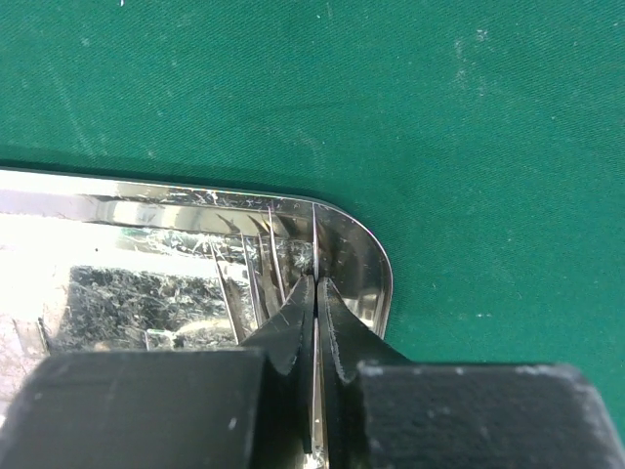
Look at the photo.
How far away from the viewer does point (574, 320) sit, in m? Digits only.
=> 0.146
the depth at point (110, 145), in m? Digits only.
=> 0.130
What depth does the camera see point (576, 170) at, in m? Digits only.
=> 0.121
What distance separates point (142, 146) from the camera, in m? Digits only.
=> 0.129
